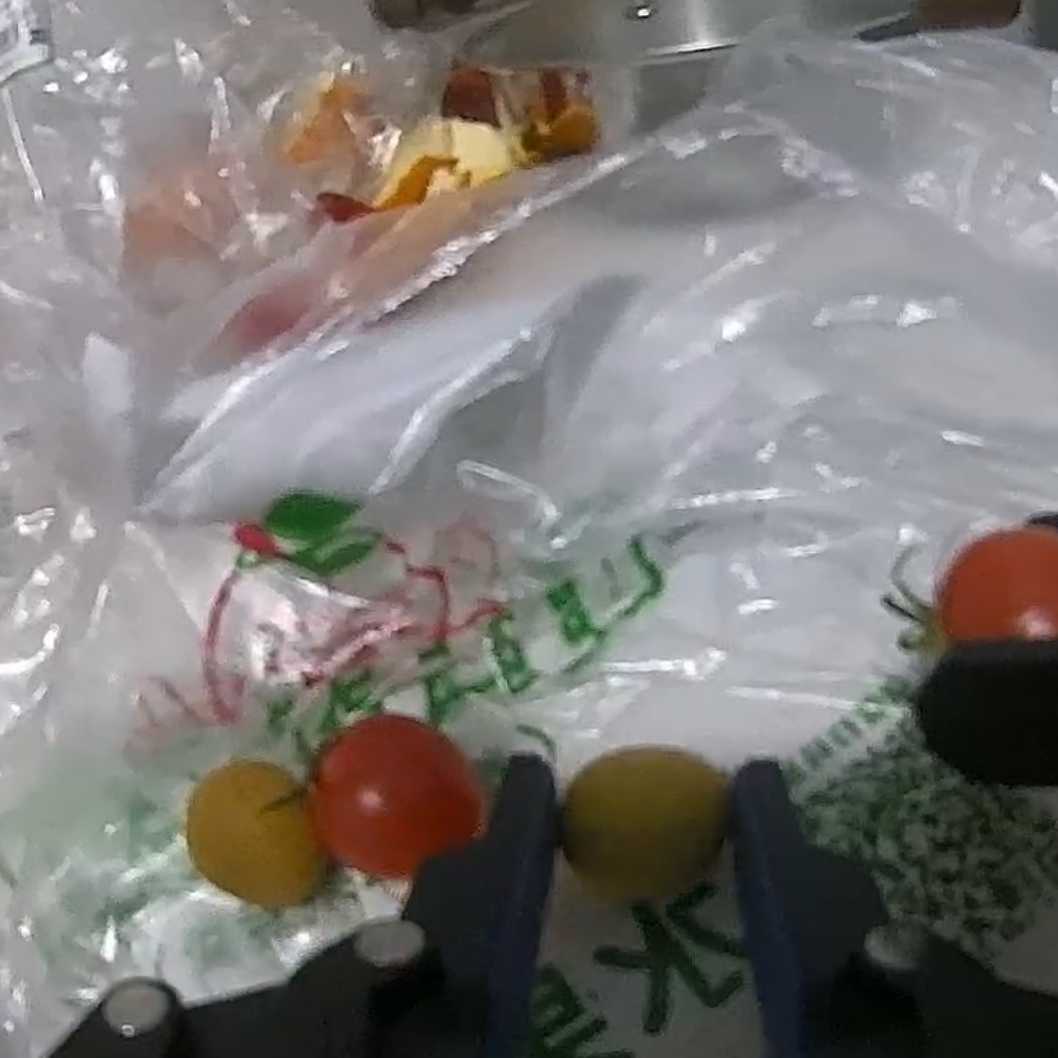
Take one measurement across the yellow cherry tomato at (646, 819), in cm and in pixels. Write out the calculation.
Real size ≈ 2.2 cm
Edges: (646, 746), (646, 900)
Size in pixels = 900 − 746 = 154 px
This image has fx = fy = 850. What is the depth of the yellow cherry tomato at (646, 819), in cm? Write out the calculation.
Depth = focal length × real size ÷ size in pixels = 850 × 2.2 ÷ 154 = 12.1 cm
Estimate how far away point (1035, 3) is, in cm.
60.2
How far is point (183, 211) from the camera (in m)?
0.20
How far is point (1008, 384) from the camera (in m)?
0.15
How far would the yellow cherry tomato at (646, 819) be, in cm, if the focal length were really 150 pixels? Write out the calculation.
Depth = focal length × real size ÷ size in pixels = 150 × 2.2 ÷ 154 = 2.1 cm
